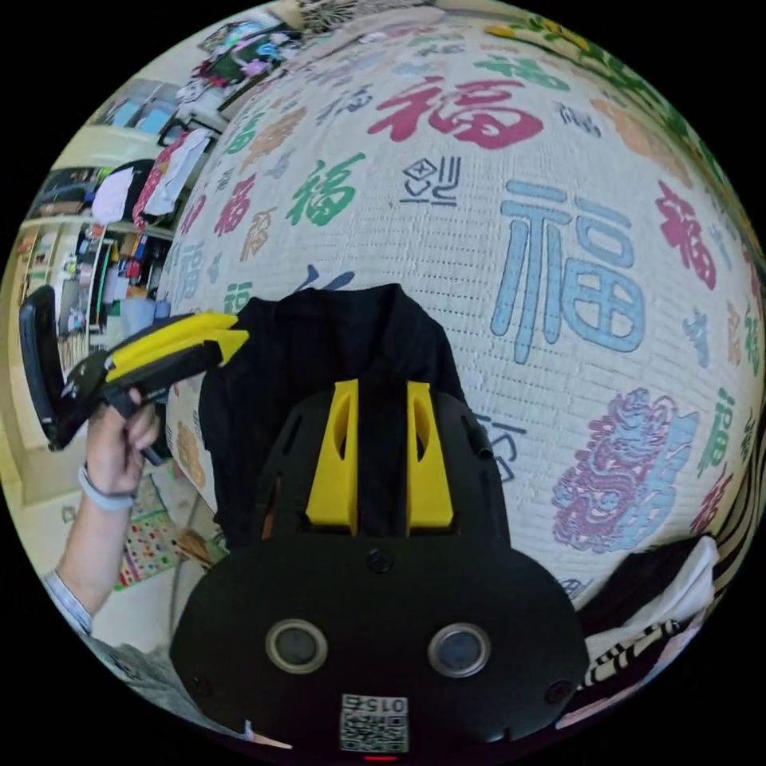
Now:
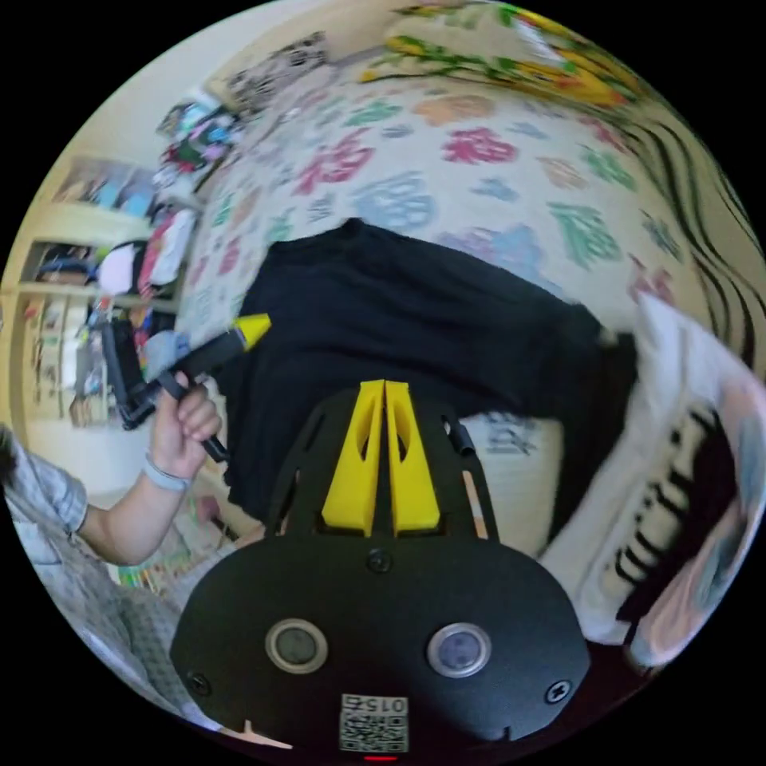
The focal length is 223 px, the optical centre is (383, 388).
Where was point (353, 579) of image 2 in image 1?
on the gripper
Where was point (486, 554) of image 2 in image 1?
on the gripper
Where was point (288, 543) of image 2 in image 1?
on the gripper
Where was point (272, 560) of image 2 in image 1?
on the gripper
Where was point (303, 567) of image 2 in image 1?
on the gripper
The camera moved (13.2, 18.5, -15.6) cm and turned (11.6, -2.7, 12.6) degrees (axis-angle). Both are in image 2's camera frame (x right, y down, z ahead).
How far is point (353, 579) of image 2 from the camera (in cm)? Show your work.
Match in image 1: it moves with the camera, so can't triangulate
Estimated depth: about 4.0 cm
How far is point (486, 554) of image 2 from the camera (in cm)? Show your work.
Match in image 1: it moves with the camera, so can't triangulate
Estimated depth: about 4.4 cm
